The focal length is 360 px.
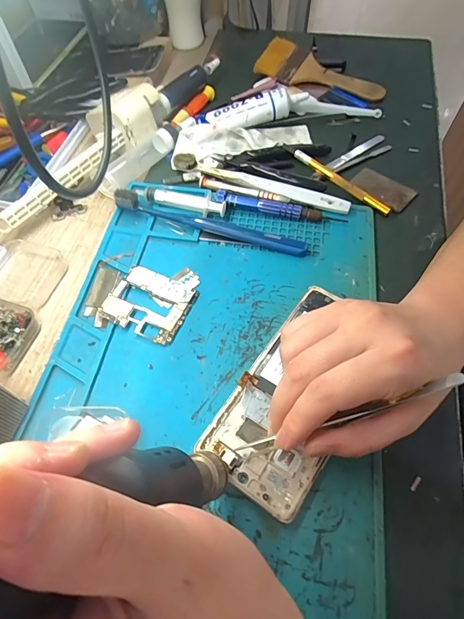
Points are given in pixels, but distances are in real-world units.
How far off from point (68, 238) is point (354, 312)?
0.279 meters

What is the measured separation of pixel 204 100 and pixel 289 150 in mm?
140

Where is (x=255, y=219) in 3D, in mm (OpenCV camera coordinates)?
(22, -87, 356)

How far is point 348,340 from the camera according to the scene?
199mm

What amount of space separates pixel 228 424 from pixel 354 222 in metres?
0.224

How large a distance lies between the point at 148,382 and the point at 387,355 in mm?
168

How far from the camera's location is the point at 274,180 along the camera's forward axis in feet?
1.203

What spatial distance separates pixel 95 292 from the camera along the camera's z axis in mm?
309

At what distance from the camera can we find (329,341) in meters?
0.205

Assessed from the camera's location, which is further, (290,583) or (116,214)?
(116,214)

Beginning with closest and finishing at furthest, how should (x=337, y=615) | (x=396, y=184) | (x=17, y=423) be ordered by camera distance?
(x=337, y=615), (x=17, y=423), (x=396, y=184)

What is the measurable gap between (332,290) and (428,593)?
0.209m

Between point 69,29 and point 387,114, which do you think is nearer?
point 387,114

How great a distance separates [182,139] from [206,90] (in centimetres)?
10.1

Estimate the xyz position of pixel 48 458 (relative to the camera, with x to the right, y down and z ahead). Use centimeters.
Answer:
(-5.6, 4.5, 10.7)

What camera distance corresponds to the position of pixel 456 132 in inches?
35.91

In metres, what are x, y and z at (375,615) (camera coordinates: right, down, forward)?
(0.079, 0.168, 0.195)

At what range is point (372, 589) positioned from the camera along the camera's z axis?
20.1 centimetres

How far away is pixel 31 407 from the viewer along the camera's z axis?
25.8cm

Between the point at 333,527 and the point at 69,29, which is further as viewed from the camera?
the point at 69,29

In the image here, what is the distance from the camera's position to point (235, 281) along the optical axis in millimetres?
318

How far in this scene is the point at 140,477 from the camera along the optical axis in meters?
0.122

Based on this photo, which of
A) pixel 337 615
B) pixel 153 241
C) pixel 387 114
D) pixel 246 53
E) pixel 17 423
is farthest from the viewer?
pixel 246 53
